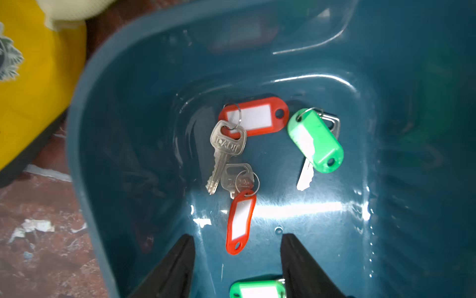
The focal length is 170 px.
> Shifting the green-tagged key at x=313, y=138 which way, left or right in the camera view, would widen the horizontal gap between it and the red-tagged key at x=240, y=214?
right
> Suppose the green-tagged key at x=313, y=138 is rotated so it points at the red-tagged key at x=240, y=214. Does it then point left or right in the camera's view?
left
